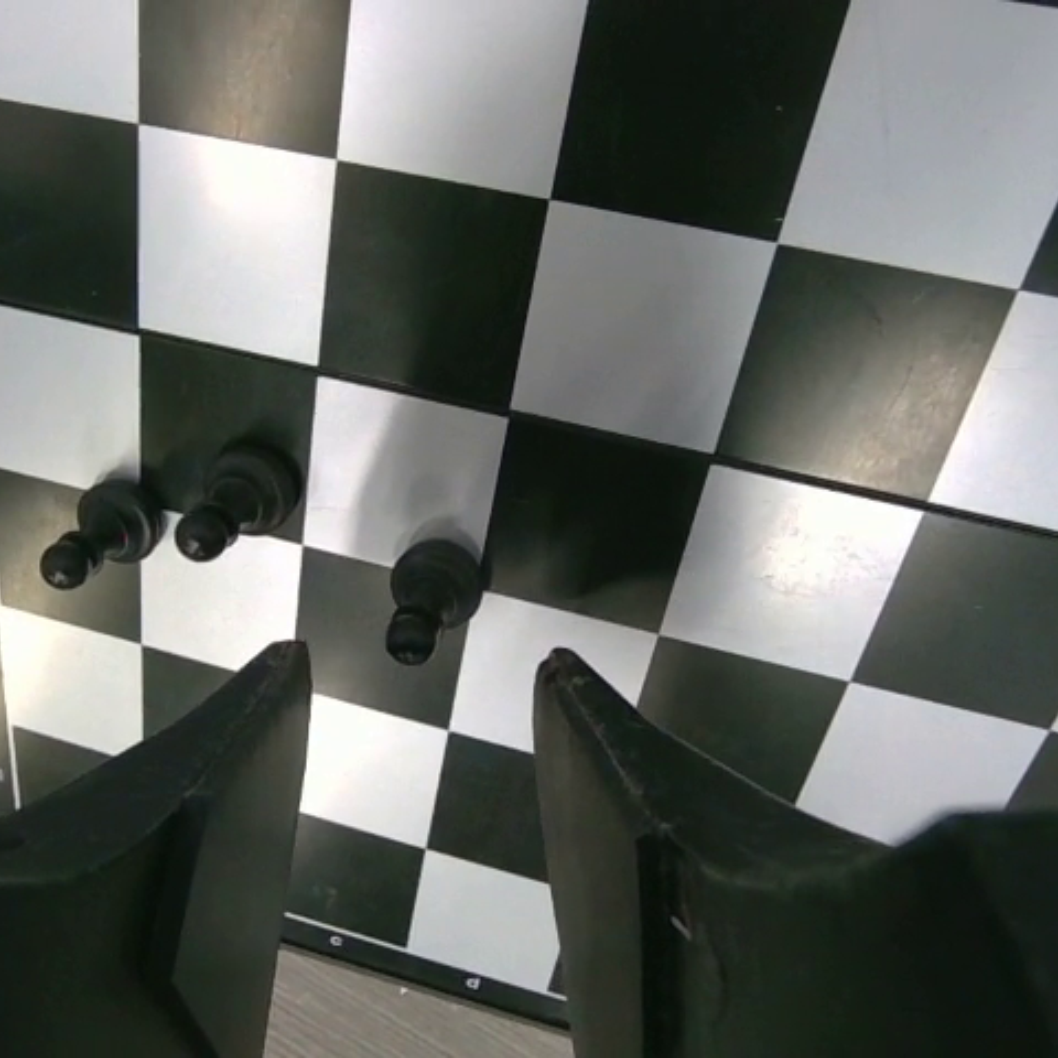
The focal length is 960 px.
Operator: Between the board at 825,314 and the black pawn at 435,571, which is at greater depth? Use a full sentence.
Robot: When the board at 825,314 and the black pawn at 435,571 are compared by camera distance, the farther is the black pawn.
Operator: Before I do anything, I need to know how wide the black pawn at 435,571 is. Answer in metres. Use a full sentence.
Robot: Measured across, the black pawn at 435,571 comes to 0.014 metres.
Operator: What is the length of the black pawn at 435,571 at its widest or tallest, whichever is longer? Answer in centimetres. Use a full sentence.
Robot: The physical length of the black pawn at 435,571 comes to roughly 1.9 centimetres.
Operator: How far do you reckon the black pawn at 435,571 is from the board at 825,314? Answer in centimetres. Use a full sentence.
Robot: The straight-line distance between the black pawn at 435,571 and the board at 825,314 is 7.0 centimetres.
